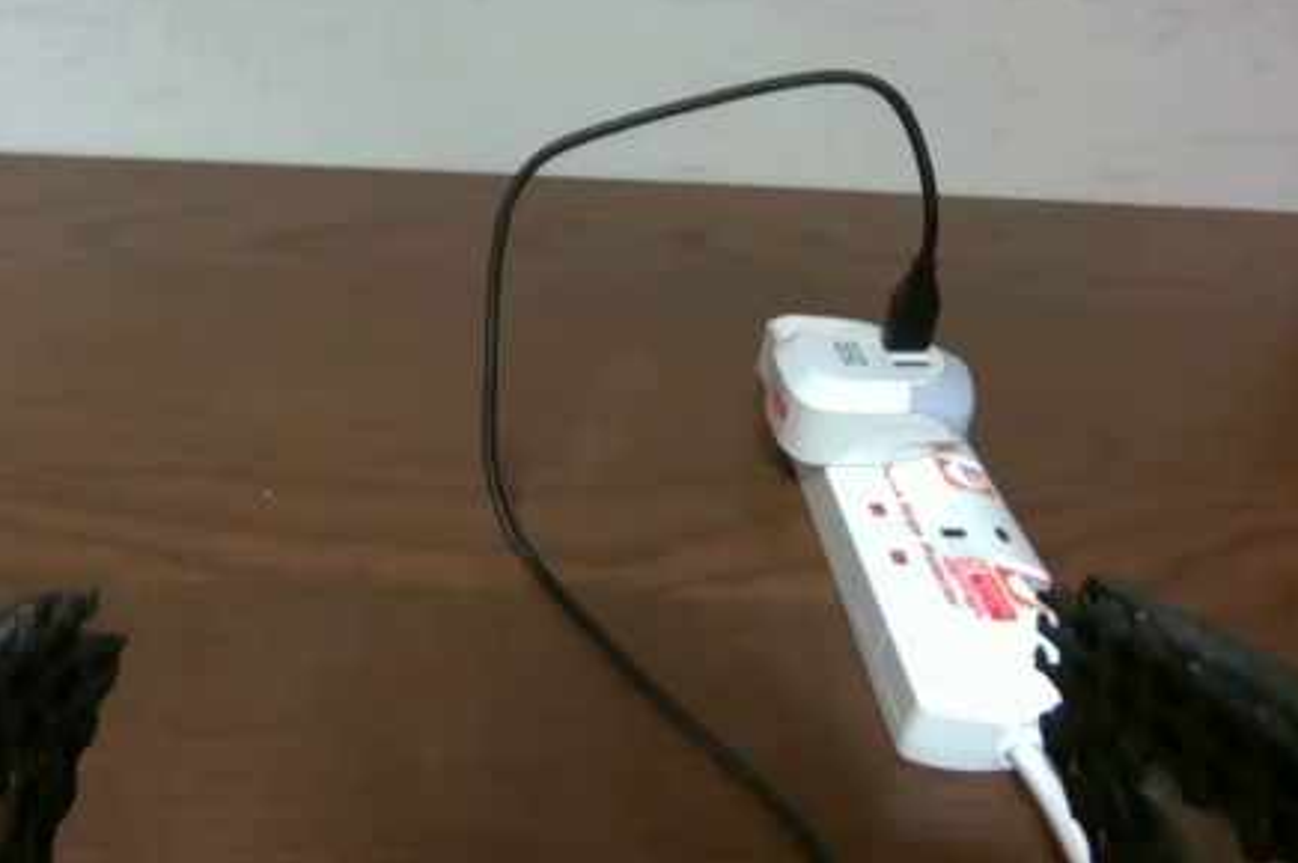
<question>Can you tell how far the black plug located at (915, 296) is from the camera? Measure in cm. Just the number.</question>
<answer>34.9</answer>
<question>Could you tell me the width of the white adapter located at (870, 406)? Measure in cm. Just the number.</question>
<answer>6.5</answer>
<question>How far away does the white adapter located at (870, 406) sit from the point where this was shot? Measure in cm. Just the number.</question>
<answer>33.6</answer>
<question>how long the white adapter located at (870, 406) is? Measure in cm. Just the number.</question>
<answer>15.7</answer>
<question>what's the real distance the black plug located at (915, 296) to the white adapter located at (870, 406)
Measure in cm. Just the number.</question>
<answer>4.6</answer>
